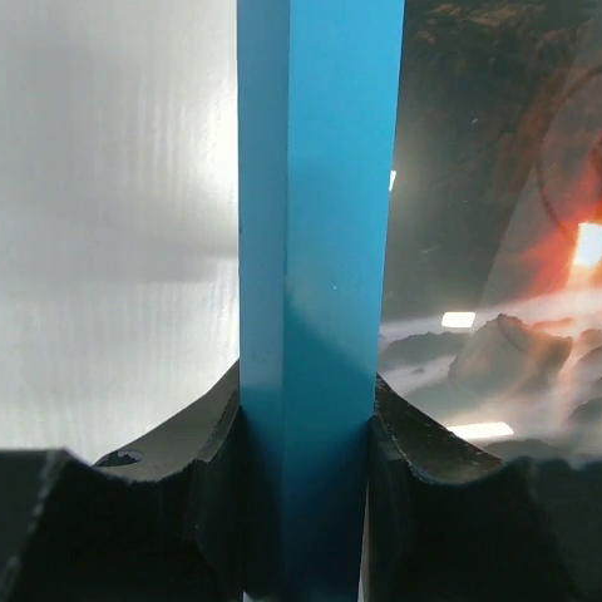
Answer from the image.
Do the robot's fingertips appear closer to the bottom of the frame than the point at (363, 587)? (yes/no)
no
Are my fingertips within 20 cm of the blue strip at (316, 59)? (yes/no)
yes
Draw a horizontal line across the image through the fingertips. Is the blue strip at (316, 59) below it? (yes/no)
no
